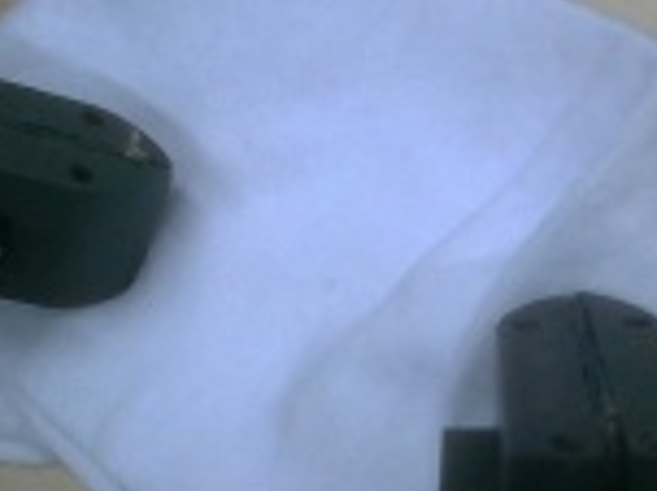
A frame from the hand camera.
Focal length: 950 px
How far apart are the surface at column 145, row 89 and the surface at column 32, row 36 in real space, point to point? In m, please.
0.03
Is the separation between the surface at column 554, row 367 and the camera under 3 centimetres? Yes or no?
no
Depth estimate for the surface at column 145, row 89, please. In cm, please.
14
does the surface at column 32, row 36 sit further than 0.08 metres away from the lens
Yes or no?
yes
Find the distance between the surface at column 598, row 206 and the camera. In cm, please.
9
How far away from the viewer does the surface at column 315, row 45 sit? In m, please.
0.12
